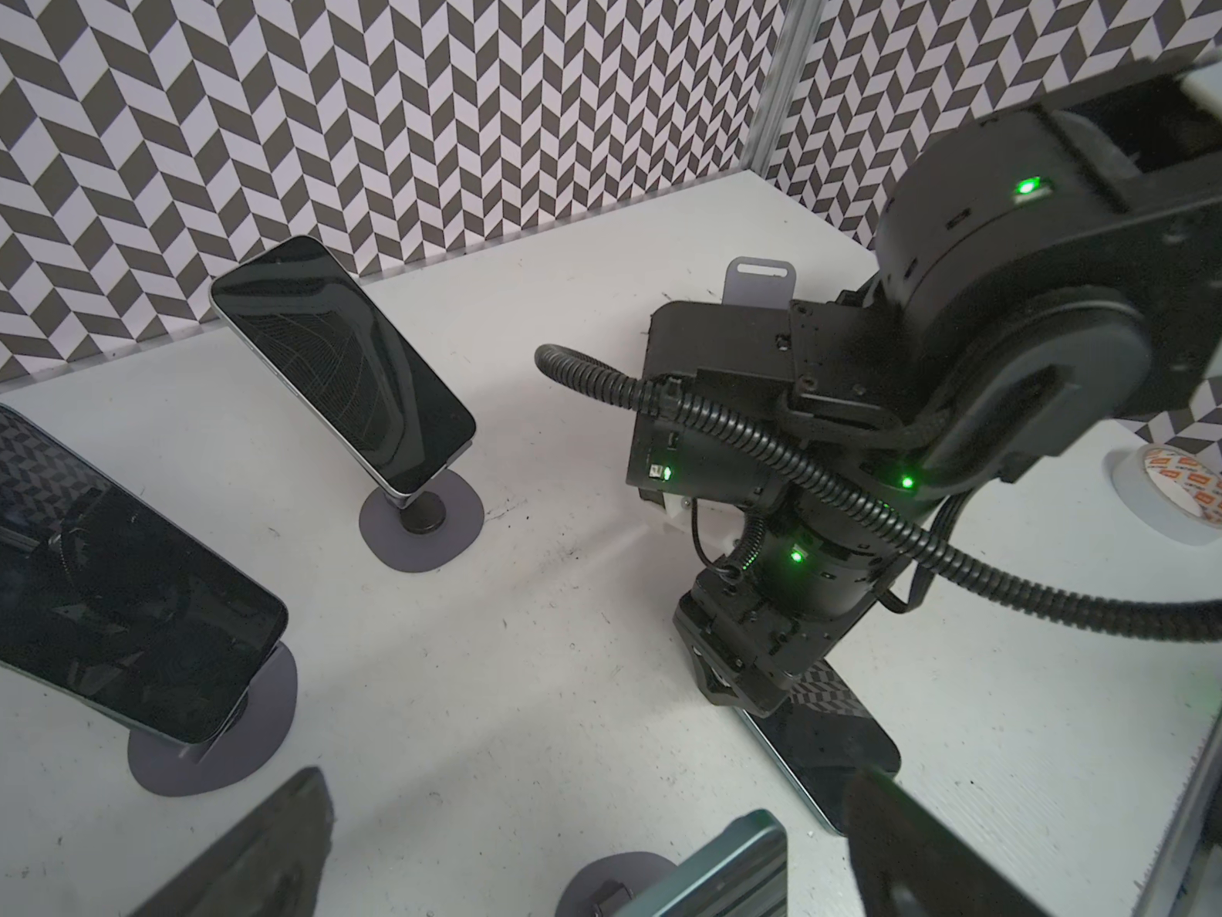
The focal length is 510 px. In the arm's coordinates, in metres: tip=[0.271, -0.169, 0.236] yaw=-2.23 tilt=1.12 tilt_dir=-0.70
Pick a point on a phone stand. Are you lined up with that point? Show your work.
Phone stand: pixel (421, 536)
Going straight down, the gripper lands at: (538, 883)
Gap right in the picture ≈ -0.089 m
Gap up in the picture ≈ 0.189 m
Picture right, in the arm's axes = (cos(yaw), sin(yaw)) = (cos(-2.23), sin(-2.23)) = (-0.612, -0.790)
Picture up, in the arm's axes = (-sin(yaw), cos(yaw)) = (0.790, -0.612)
Move = gap right × picture right + gap up × picture up = -0.089 × (-0.612, -0.790) + 0.189 × (0.790, -0.612) = (0.204, -0.045) m
Goal = tip + move = (0.271, -0.169) + (0.204, -0.045) = (0.475, -0.214) m
Length of the move = √(0.204² + (-0.045)²) = 0.209 m
Lined up (within 0.02 m)? 0.209 ≥ 0.02, so no
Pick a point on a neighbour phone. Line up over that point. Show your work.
Neighbour phone: pixel (822, 735)
Going straight down, the gripper lands at: (538, 883)
Gap right in the picture ≈ 0.172 m
Gap up in the picture ≈ 0.070 m
Picture right, in the arm's axes = (cos(yaw), sin(yaw)) = (cos(-2.23), sin(-2.23)) = (-0.612, -0.790)
Picture up, in the arm's axes = (-sin(yaw), cos(yaw)) = (0.790, -0.612)
Move = gap right × picture right + gap up × picture up = 0.172 × (-0.612, -0.790) + 0.070 × (0.790, -0.612) = (-0.050, -0.179) m
Goal = tip + move = (0.271, -0.169) + (-0.050, -0.179) = (0.221, -0.348) m
Length of the move = √((-0.050)² + (-0.179)²) = 0.186 m
Lined up before the move (within 0.02 m)? 0.186 ≥ 0.02, so no
